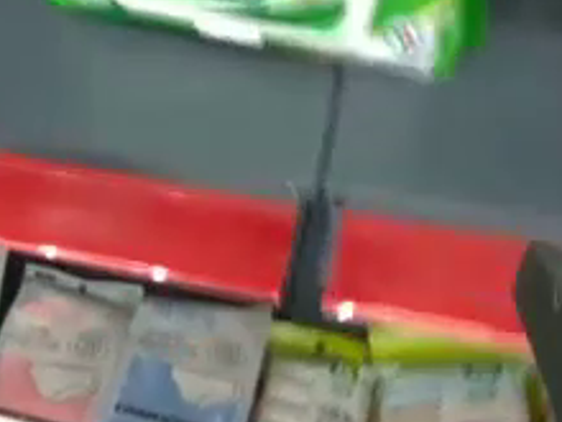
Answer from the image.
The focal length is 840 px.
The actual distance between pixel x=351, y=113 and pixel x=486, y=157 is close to 6 centimeters.
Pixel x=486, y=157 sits 36 centimeters from the camera.
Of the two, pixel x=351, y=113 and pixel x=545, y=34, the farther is pixel x=545, y=34.
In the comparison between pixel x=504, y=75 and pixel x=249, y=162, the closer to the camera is pixel x=249, y=162.
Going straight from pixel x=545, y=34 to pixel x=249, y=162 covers 17 centimeters.
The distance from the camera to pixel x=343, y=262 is 33 centimeters.
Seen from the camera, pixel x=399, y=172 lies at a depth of 34 centimeters.
